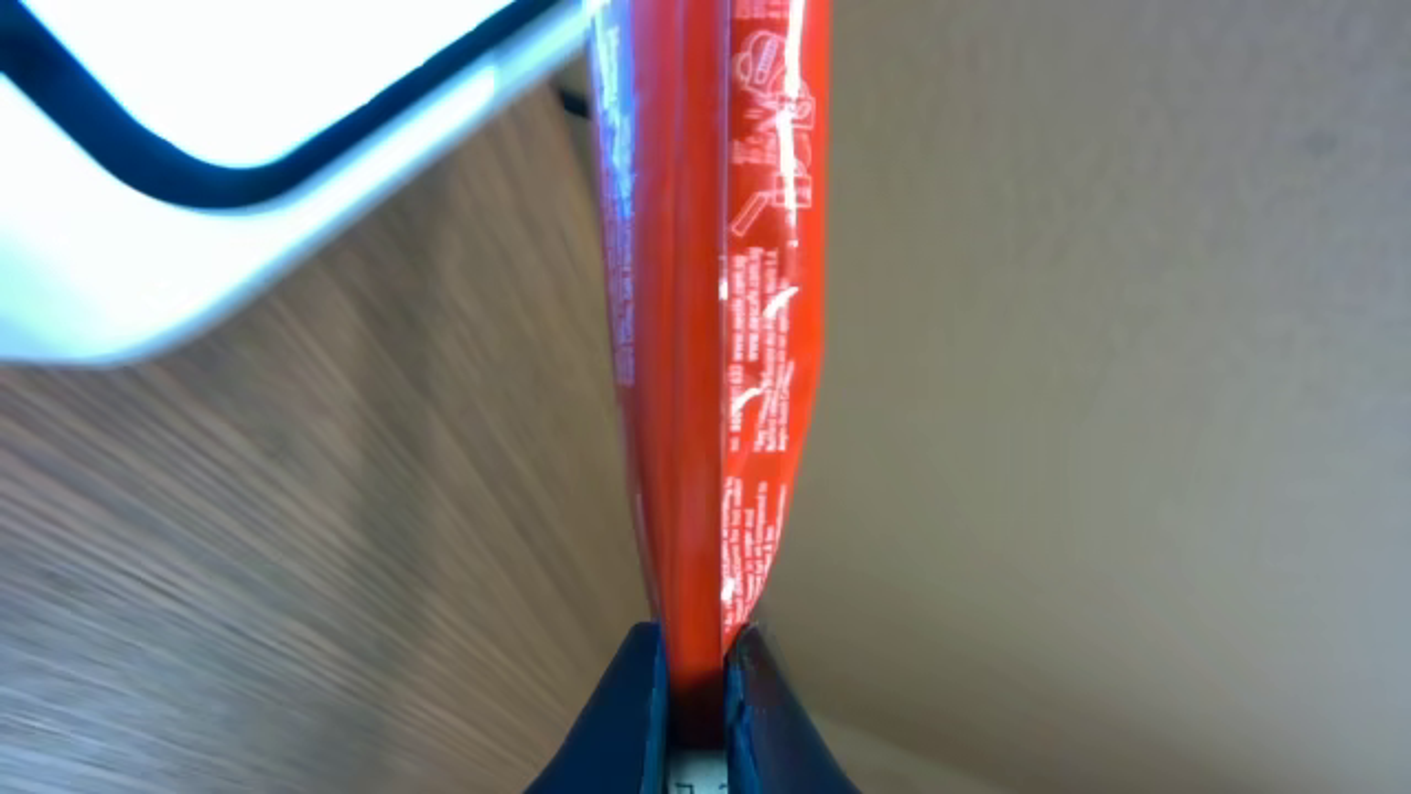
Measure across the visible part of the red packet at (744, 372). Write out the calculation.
Real span ≈ 2.2 cm
Opposite edges: (616, 372), (816, 372)
Span in pixels = 816 - 616 = 200 px
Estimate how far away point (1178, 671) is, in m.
0.358
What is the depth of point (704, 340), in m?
0.074
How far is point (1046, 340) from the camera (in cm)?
22.6
